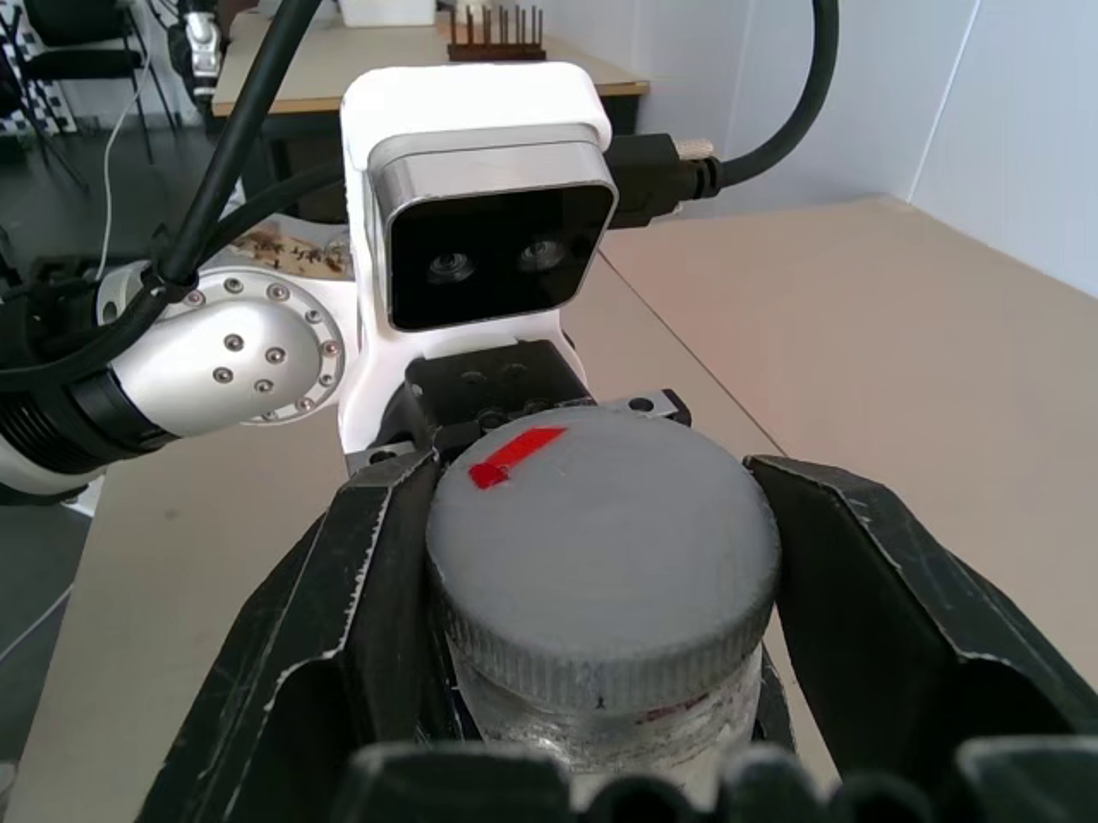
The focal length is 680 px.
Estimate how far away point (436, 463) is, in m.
0.098
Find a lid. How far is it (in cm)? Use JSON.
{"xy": [601, 549], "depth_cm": 8.2}
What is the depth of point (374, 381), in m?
0.162
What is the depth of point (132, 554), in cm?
33.6
